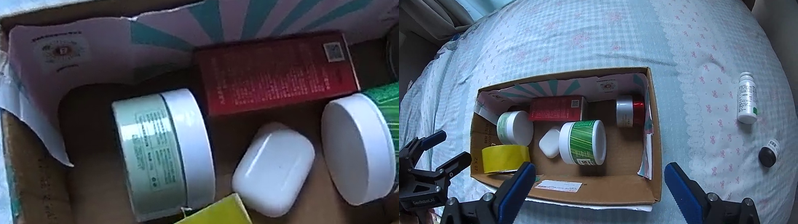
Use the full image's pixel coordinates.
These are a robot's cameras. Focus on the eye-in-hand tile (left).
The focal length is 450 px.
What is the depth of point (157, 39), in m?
0.24
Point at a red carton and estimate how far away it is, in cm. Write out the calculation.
Location: (276, 83)
Edge pixels: (272, 39), (283, 108)
Apparent size = √((283 − 272)² + (108 − 39)²) = 70 px
Actual size ≈ 4.2 cm
Depth = focal length × actual size / apparent size = 450 × 4.2 / 70 = 27.0 cm
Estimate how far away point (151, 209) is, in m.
0.22
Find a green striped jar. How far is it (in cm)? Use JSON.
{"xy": [381, 140], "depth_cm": 22.2}
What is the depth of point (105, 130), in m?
0.28
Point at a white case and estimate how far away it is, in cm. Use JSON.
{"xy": [273, 168], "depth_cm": 26.3}
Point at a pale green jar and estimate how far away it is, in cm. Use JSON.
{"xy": [163, 153], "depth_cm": 21.3}
